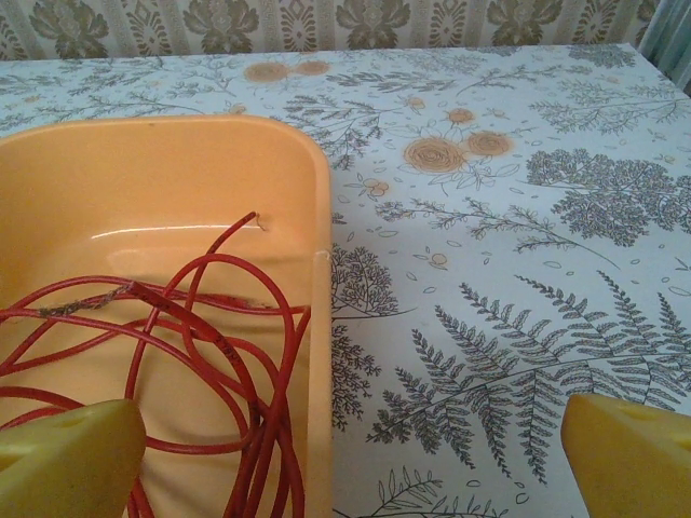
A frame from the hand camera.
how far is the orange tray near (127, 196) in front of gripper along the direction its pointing 13.8 cm.
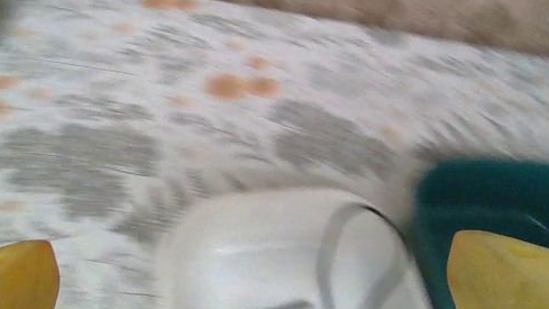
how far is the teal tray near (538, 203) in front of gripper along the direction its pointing 22.5 cm.
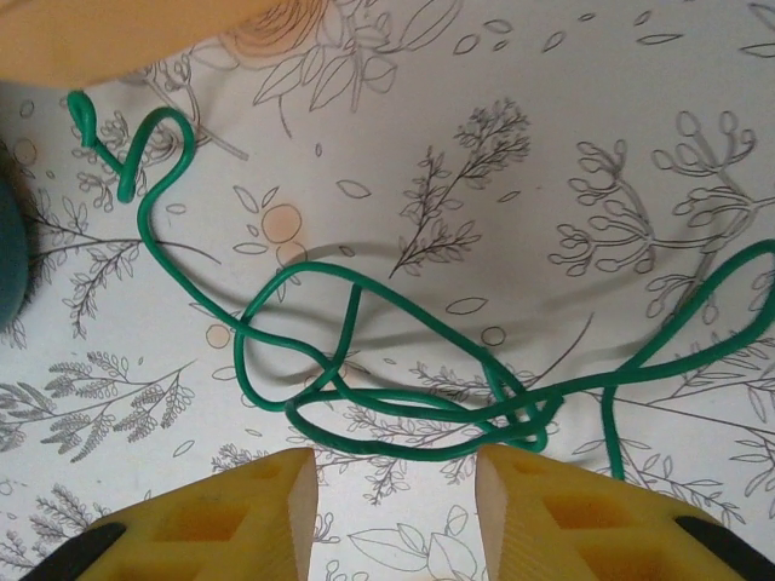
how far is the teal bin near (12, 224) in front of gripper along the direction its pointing 7.4 cm.
